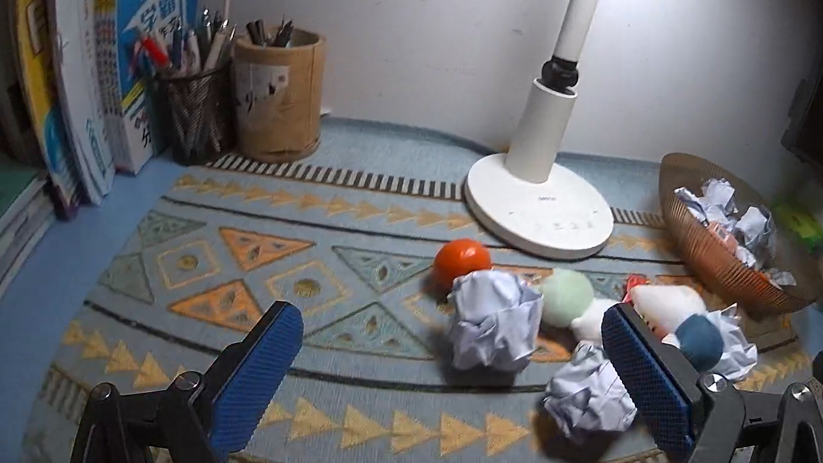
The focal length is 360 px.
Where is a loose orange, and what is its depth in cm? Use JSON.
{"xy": [461, 258], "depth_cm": 23.6}
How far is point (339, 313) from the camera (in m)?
0.22
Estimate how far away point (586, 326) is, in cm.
21.8
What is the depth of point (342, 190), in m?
0.32
